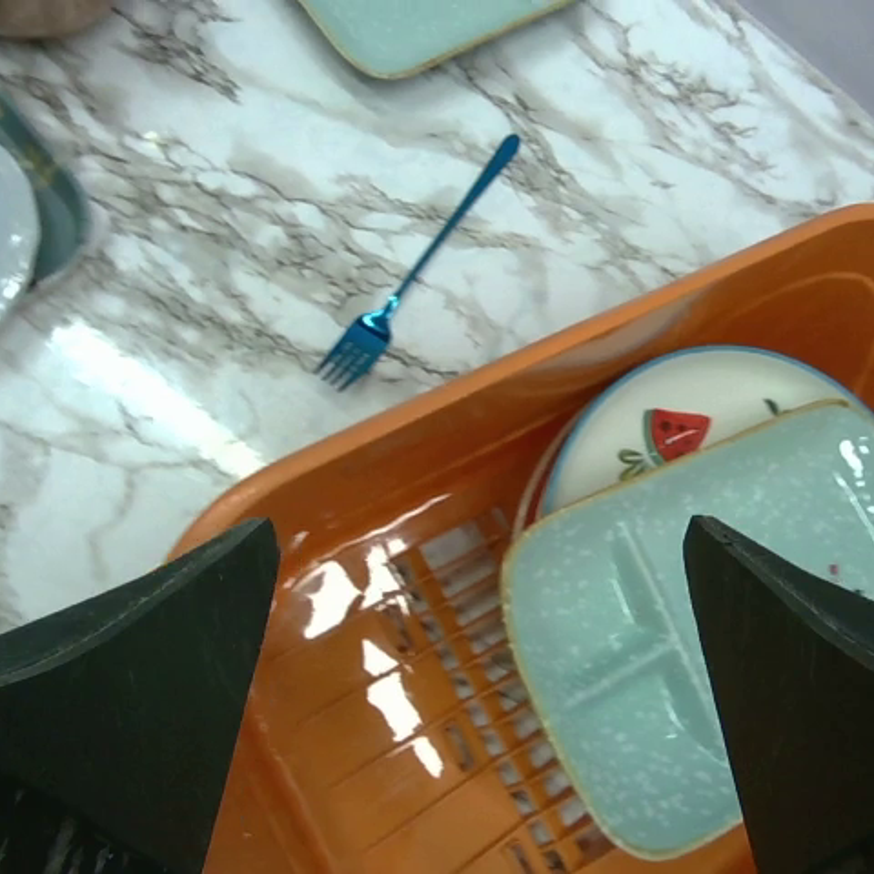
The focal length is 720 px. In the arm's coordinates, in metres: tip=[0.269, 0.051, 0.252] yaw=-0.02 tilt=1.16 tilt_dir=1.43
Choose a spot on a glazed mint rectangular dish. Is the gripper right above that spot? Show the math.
Glazed mint rectangular dish: at (390, 37)
Where the gripper would land: (379, 598)
Offset right in the picture ≈ -0.005 m
Offset up in the picture ≈ 0.353 m
Picture right, in the arm's axes = (cos(yaw), sin(yaw)) = (cos(-0.02), sin(-0.02)) = (1.000, -0.020)
Picture up, in the arm's axes = (-sin(yaw), cos(yaw)) = (0.020, 1.000)
Move = offset right × picture right + offset up × picture up = -0.005 × (1.000, -0.020) + 0.353 × (0.020, 1.000) = (0.002, 0.353) m
Goal = tip + move = (0.269, 0.051) + (0.002, 0.353) = (0.271, 0.404) m
Distance to move = √(0.002² + 0.353²) = 0.353 m
Lined up (within 0.02 m)? 0.353 ≥ 0.02, so no
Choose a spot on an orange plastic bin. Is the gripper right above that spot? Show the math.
Orange plastic bin: at (390, 754)
Where the gripper would land: (379, 598)
Offset right in the picture ≈ 0.007 m
Offset up in the picture ≈ -0.072 m
Picture right, in the arm's axes = (cos(yaw), sin(yaw)) = (cos(-0.02), sin(-0.02)) = (1.000, -0.020)
Picture up, in the arm's axes = (-sin(yaw), cos(yaw)) = (0.020, 1.000)
Move = offset right × picture right + offset up × picture up = 0.007 × (1.000, -0.020) + (-0.072) × (0.020, 1.000) = (0.006, -0.072) m
Goal = tip + move = (0.269, 0.051) + (0.006, -0.072) = (0.275, -0.021) m
Distance to move = √(0.006² + (-0.072)²) = 0.072 m
Lined up (within 0.02 m)? 0.072 ≥ 0.02, so no
